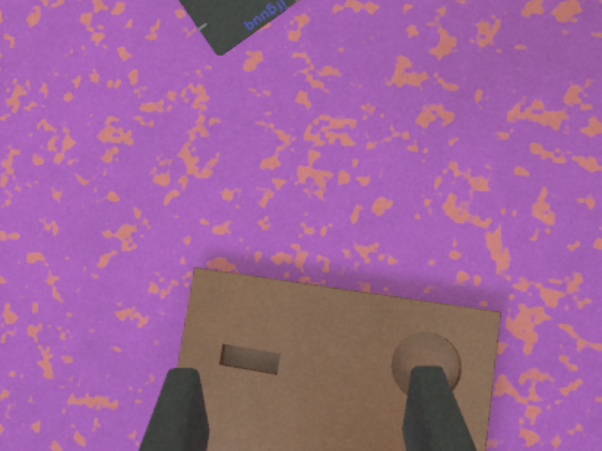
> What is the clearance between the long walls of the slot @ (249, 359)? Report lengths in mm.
9
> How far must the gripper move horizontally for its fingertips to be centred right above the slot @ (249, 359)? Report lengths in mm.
34
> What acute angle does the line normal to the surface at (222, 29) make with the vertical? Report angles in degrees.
0
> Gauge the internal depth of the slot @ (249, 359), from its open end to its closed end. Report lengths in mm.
6
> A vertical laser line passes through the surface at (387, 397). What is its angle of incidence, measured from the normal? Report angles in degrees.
0
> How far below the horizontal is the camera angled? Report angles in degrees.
78
